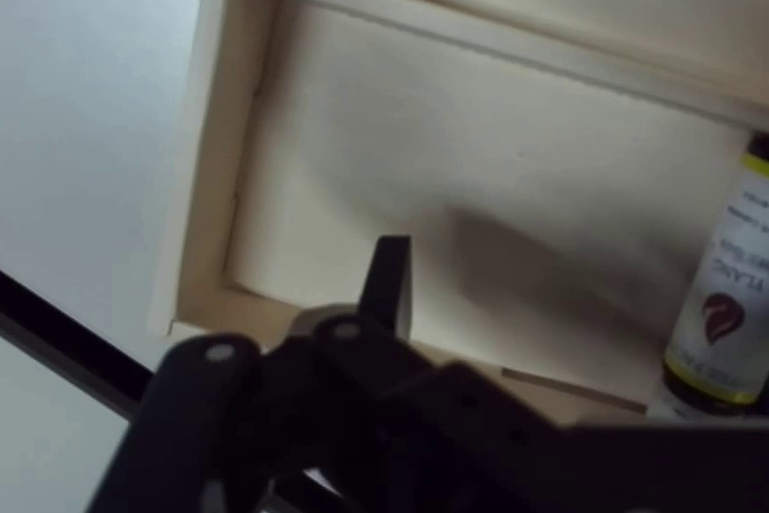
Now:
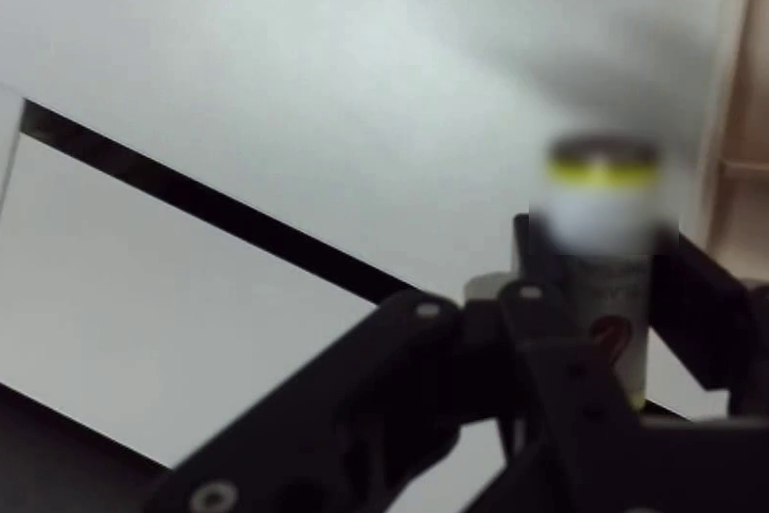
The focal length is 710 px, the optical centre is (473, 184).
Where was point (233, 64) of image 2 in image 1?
out of view
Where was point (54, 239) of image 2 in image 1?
out of view
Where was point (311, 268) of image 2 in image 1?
out of view
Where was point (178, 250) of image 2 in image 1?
out of view
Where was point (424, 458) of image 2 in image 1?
on the gripper
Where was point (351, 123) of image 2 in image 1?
out of view
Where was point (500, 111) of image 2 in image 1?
out of view
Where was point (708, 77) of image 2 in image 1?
out of view
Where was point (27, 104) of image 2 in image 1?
out of view
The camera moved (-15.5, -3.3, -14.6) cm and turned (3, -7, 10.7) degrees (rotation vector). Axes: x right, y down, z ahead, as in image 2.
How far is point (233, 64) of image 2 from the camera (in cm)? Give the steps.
In image 1: out of view, so can't triangulate
Depth ≈ 35.7 cm
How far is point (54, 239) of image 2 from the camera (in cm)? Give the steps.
In image 1: out of view, so can't triangulate
Depth ≈ 39.8 cm
